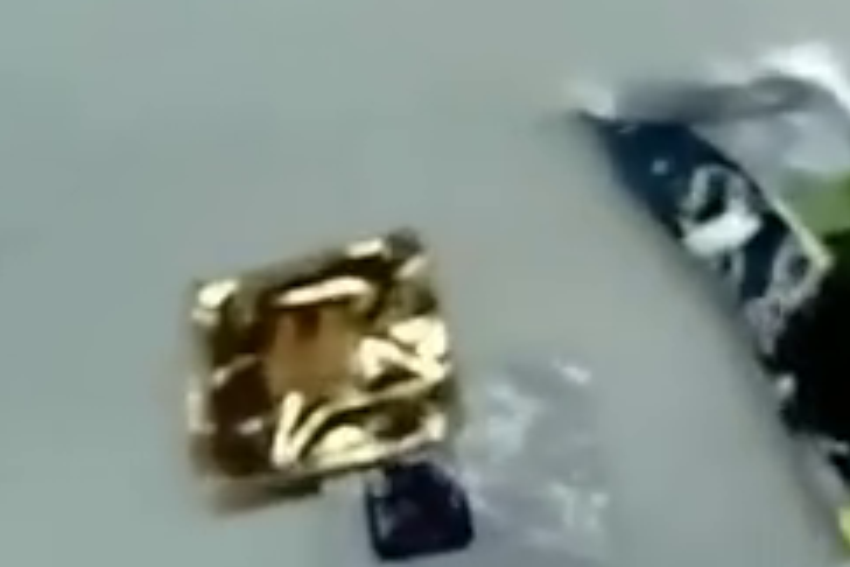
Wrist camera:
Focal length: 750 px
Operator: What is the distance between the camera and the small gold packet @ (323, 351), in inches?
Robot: 7.0 in
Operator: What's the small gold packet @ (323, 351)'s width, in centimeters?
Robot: 6.5 cm
